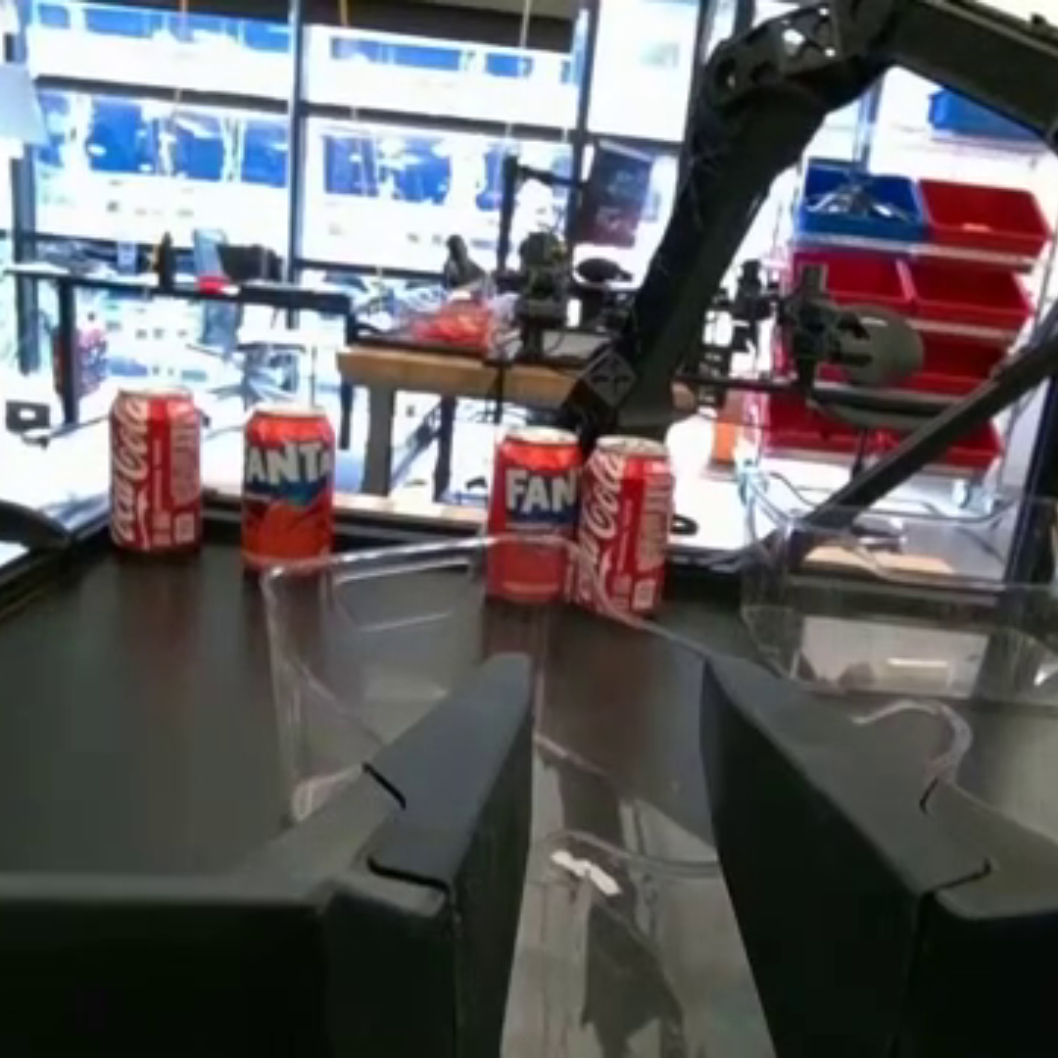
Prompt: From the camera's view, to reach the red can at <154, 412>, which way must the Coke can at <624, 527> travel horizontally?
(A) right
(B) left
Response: B

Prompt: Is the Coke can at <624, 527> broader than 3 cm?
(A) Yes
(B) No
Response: A

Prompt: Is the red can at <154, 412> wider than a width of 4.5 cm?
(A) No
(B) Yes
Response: B

